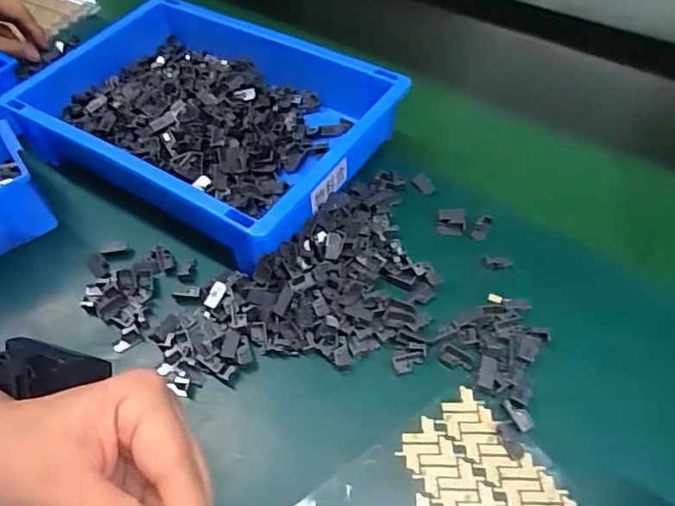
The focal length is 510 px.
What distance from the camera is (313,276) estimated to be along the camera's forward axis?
1.255 ft

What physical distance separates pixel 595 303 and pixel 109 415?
1.090ft

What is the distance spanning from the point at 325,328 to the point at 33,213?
0.261 metres

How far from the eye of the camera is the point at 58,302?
391mm

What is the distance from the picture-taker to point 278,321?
0.370m

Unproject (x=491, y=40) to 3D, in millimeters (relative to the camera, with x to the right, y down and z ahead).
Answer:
(191, -264, 649)

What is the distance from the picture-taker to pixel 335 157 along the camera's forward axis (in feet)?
1.289

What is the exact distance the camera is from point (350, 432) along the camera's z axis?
13.29 inches

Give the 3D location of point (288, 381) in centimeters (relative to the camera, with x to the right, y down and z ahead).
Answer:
(-3.5, 9.1, 36.1)

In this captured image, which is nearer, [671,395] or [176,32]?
[671,395]

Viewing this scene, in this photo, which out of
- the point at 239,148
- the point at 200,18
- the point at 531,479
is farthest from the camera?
the point at 200,18

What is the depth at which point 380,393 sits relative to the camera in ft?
1.148

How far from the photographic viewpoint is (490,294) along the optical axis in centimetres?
38.9

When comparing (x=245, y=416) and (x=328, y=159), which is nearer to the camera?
(x=245, y=416)

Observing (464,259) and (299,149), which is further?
(299,149)

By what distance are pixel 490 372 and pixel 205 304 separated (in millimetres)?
208

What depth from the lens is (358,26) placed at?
71.1cm

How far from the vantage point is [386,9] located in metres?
0.706

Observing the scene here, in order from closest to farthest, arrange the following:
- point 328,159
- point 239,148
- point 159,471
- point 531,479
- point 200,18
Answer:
1. point 159,471
2. point 531,479
3. point 328,159
4. point 239,148
5. point 200,18

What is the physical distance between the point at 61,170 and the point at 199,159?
16.0cm

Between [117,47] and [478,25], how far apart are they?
1.423 feet

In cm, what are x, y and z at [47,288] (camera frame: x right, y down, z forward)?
(-23.1, 2.9, 40.1)

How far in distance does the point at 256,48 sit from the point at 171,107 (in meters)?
0.112
